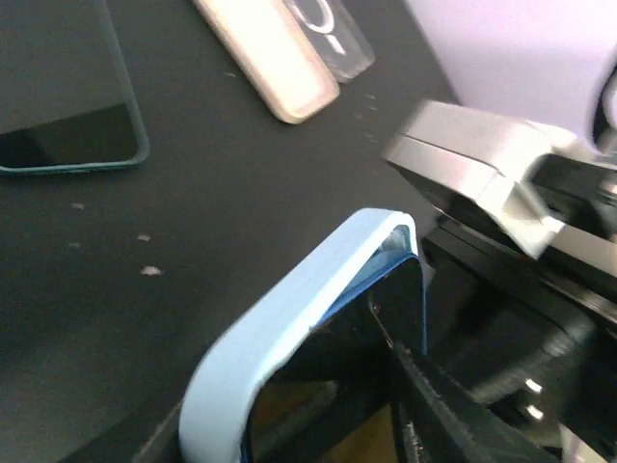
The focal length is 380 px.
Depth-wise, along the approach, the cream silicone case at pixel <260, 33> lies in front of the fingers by 0.263 m.
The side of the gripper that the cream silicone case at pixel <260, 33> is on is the left.
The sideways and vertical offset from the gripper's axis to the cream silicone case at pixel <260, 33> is 0.043 m left and 0.086 m up.
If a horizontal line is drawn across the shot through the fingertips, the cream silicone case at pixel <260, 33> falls above it.
